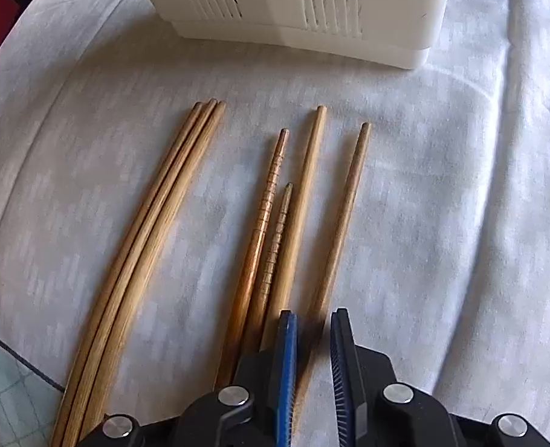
Tell me how far into the scene point column 127, row 295 sits, measured from the camera.
It's about 5.6 inches away.
Give me the direct distance from point column 387, row 238 to point column 471, row 141.
The distance is about 2.1 inches.
Estimate the distance between the camera and point column 231, row 17.
Estimated at 5.9 inches.
Can you tell how far point column 471, row 141 is from the camera?
5.2 inches.
From the camera, how far is point column 387, row 238?
Maybe 5.1 inches.
